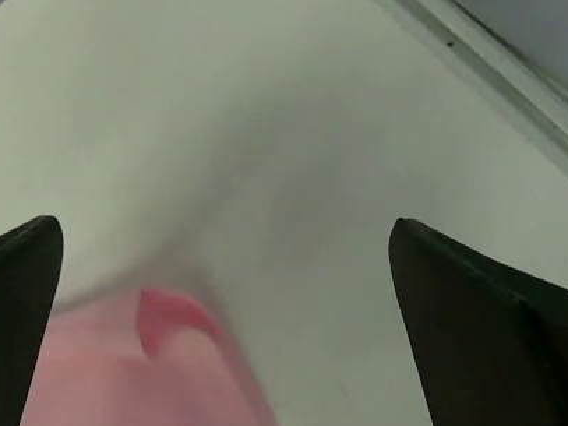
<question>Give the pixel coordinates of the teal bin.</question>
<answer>I'd need a view that shows the teal bin, and this one doesn't.</answer>
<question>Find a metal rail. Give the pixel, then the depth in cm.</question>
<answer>(452, 30), 29.7cm</answer>
